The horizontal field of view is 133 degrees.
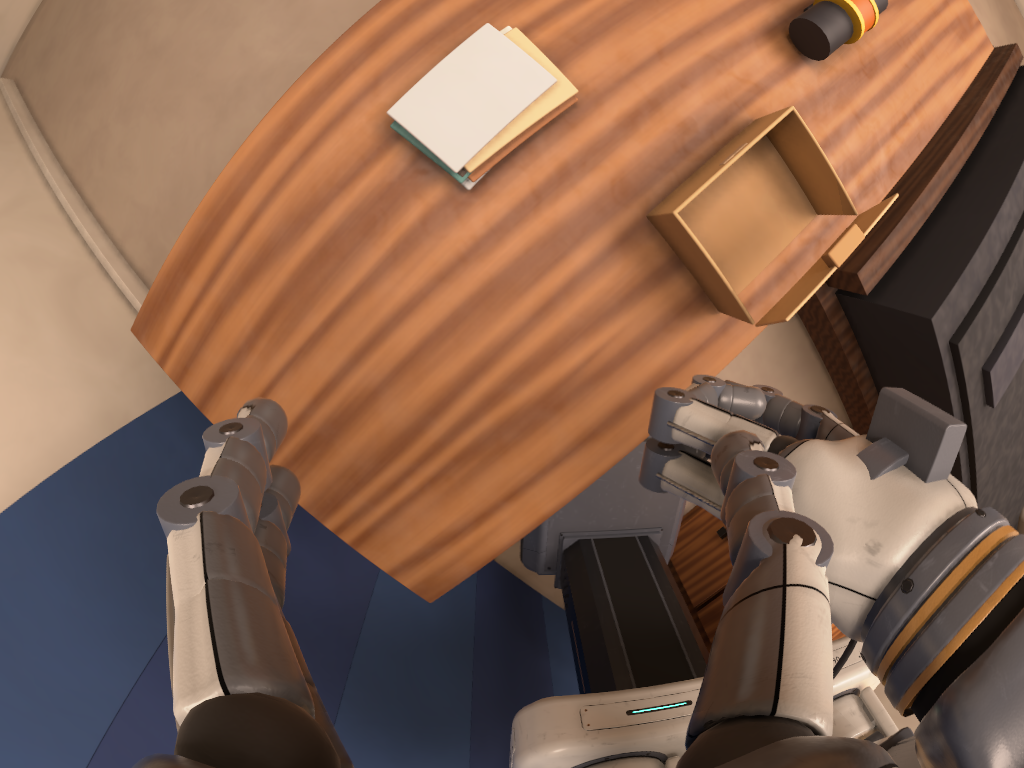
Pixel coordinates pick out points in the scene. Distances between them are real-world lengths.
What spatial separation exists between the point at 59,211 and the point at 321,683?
1.740 metres

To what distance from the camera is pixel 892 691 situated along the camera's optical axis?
0.063 metres

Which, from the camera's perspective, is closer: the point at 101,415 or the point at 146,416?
the point at 146,416

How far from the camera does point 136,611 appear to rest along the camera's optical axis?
0.426m

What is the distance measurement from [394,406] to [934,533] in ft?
1.456

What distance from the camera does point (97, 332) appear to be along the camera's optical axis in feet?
2.840

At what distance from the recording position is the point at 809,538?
7.0 cm

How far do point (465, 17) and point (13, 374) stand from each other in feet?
3.901

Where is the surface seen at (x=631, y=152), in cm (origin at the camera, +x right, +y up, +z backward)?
(11.6, 22.4, -37.6)

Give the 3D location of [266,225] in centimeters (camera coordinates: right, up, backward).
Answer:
(-25.1, 16.2, -38.4)

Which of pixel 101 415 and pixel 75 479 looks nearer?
pixel 75 479

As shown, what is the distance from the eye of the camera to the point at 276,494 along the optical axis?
0.367ft

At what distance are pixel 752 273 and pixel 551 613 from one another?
1.374 meters

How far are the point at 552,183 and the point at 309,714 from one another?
0.420 metres

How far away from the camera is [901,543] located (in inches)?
3.07

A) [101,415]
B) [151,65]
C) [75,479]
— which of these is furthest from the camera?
[151,65]

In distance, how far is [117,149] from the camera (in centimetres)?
94.7

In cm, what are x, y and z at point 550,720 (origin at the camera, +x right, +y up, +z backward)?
(4.6, -39.9, -41.6)

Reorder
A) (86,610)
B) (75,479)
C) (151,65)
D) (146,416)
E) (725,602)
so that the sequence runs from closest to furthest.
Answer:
(725,602)
(86,610)
(75,479)
(146,416)
(151,65)

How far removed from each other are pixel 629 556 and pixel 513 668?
44.9cm

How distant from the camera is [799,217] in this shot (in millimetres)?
393

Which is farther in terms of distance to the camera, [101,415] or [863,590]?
[101,415]

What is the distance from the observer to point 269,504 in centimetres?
10.4
